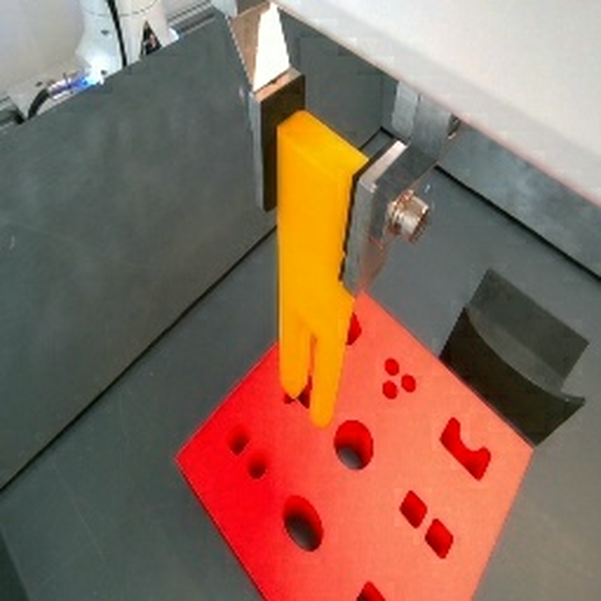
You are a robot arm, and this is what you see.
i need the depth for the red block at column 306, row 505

31.5 centimetres

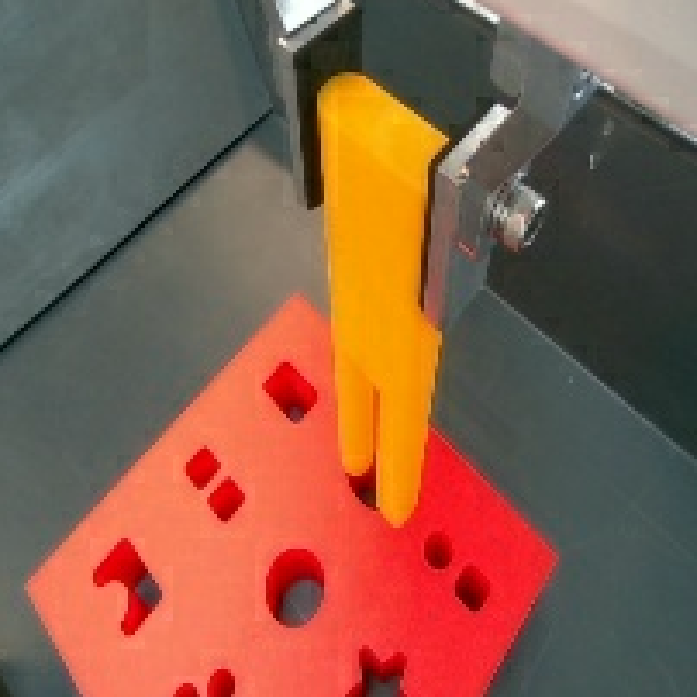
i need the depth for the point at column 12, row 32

45.1 centimetres

